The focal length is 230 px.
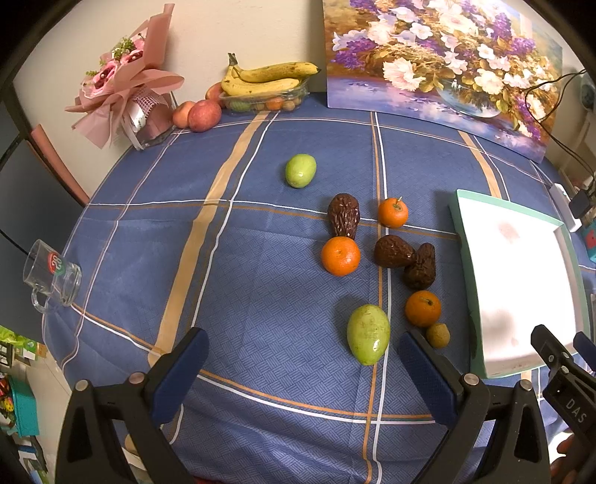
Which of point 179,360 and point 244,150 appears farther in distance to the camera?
point 244,150

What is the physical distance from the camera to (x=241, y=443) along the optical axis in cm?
15.9

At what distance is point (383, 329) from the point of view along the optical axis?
0.175 m

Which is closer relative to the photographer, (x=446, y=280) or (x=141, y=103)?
(x=446, y=280)

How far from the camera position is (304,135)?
0.347 meters

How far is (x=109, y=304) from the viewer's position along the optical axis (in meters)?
0.239

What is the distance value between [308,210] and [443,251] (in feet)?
0.563

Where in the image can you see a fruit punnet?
[266, 104]

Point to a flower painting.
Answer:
(439, 63)

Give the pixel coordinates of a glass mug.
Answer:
(50, 276)

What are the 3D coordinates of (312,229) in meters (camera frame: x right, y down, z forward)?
(0.013, -0.036, 0.260)

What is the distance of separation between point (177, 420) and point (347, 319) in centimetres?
20.9

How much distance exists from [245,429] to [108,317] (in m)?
0.240

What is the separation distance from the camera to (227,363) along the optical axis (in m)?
0.201

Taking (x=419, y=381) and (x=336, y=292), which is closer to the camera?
(x=419, y=381)

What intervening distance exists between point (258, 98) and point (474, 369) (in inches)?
21.82

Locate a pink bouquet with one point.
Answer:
(124,101)

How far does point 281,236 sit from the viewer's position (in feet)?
0.853

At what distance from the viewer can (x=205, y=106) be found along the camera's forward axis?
0.366 metres

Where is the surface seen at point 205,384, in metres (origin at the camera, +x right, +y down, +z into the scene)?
(-0.096, 0.122, 0.191)

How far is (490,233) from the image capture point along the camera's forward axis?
234mm

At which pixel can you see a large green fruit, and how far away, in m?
(368,334), 0.173 m

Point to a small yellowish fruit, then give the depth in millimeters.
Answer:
(437,335), 176 millimeters
